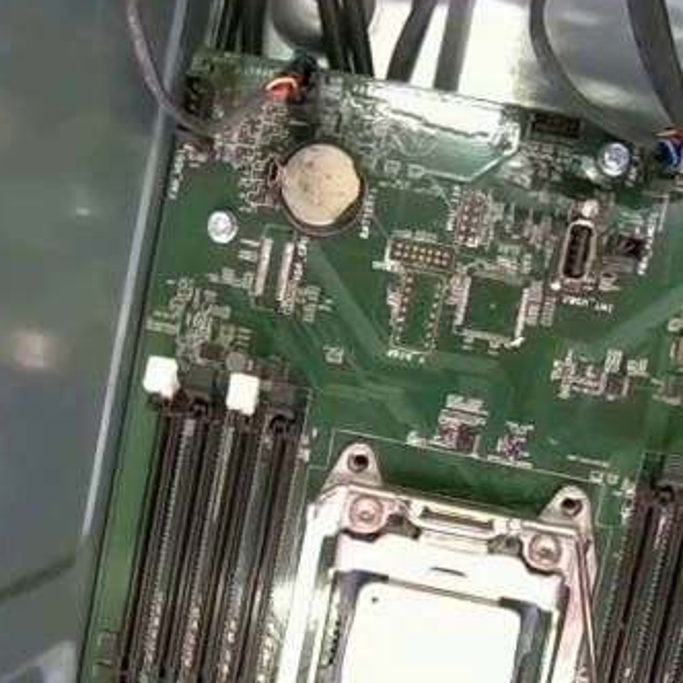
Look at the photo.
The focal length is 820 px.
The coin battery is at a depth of 20.2 centimetres.
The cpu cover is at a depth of 20.6 centimetres.
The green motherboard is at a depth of 20.9 centimetres.
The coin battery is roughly 2.0 centimetres across.
